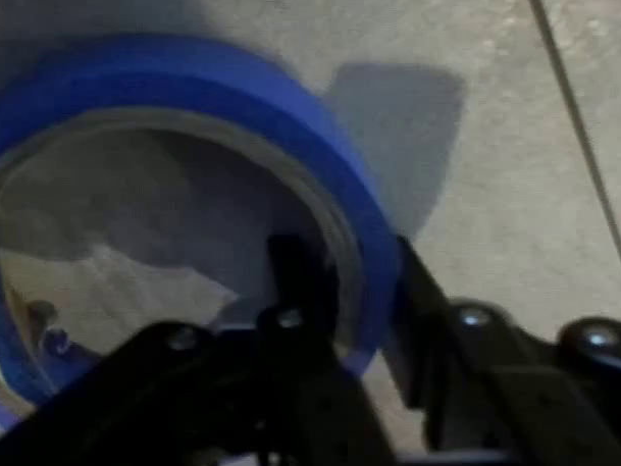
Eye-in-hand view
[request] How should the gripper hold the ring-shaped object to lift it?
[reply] Pinch its rim with one finger inside the hole and the other outside, firmly enough that it doesn't slip but without crushing it.
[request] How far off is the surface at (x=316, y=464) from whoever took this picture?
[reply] 3.4 inches
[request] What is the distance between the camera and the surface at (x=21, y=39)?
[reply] 5.5 inches
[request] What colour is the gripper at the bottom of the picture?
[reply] The gripper is black.
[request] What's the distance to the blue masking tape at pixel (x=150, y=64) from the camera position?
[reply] 4.9 inches
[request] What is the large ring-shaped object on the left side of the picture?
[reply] It is a roll of blue tape.
